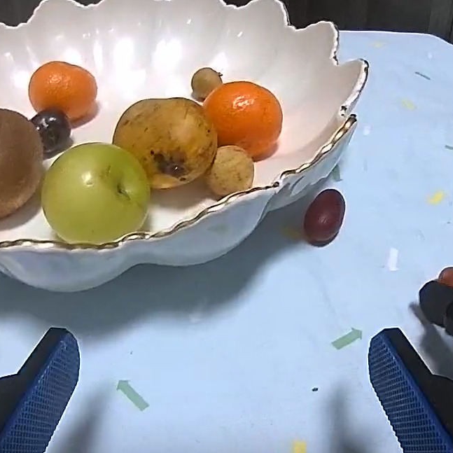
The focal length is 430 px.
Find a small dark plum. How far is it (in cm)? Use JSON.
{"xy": [51, 122], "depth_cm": 23.7}
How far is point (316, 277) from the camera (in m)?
0.193
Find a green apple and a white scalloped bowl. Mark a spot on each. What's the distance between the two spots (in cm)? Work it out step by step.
Green apple: at (97, 188), depth ~ 16.7 cm
White scalloped bowl: at (141, 43), depth ~ 31.7 cm
Gap across the image ~ 12.7 cm
Depth gap = 31.7 - 16.7 = 15.0 cm
Distance = sqrt(gap across the image**2 + depth gap**2) = sqrt(12.7**2 + 15.0**2) = 19.7 cm
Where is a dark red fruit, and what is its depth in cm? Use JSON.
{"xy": [323, 217], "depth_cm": 20.3}
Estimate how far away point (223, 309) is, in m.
0.181
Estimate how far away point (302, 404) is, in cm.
14.9
